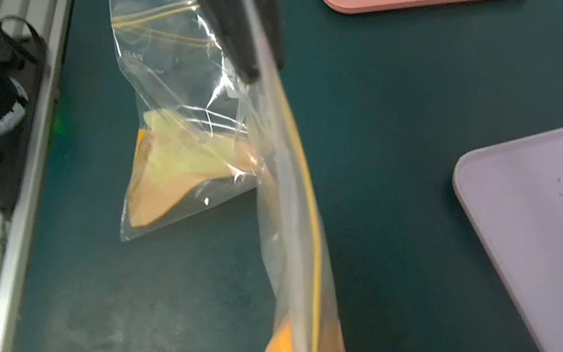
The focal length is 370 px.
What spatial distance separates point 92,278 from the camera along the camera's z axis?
0.976ft

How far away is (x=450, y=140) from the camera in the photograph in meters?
0.37

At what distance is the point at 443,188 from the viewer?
337 millimetres

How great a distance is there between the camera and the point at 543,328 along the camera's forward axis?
0.887ft

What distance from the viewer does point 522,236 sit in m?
0.31

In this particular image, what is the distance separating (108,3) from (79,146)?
8.30 inches

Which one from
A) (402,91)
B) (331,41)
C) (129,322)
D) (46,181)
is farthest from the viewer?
(331,41)

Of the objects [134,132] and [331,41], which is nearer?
[134,132]

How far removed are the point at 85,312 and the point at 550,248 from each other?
374 mm

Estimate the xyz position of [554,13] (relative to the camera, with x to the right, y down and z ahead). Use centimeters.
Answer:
(37.1, -20.7, 48.0)

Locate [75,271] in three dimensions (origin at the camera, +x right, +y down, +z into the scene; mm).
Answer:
(-158, 69, 301)

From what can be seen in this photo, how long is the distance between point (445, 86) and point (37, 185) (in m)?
0.41

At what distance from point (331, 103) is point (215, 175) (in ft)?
0.47

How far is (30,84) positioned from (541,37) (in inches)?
22.98

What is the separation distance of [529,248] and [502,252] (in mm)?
24

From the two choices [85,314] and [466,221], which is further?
[466,221]

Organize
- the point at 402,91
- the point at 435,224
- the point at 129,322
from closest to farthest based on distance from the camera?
the point at 129,322, the point at 435,224, the point at 402,91

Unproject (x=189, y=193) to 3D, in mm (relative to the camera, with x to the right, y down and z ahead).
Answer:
(-77, 13, 326)

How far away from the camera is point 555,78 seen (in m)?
0.41

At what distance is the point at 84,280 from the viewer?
0.974ft

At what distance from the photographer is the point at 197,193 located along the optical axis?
1.070 feet

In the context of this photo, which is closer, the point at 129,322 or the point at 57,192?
the point at 129,322

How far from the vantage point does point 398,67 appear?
42.0 cm
